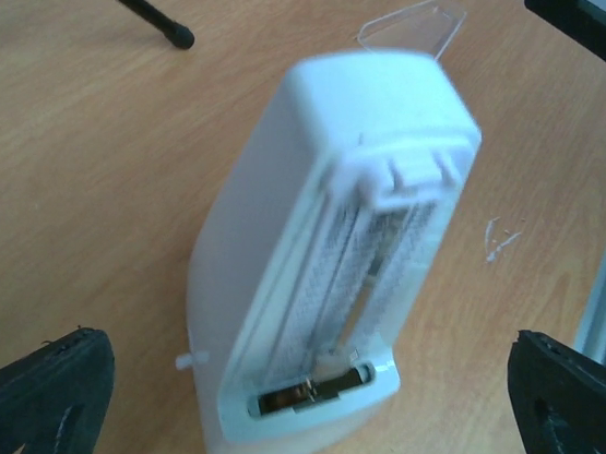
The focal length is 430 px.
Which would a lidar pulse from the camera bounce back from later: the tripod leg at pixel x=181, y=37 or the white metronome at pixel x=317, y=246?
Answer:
the tripod leg
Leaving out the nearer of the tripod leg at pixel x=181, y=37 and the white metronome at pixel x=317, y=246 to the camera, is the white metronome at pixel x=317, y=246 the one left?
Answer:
no
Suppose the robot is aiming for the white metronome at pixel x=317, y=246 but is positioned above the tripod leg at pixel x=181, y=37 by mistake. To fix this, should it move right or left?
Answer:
right
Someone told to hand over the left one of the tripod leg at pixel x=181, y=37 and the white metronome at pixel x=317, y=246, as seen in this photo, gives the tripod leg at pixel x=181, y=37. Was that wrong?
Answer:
no
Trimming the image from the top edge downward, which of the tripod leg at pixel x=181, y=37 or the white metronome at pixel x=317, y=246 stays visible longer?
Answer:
the white metronome
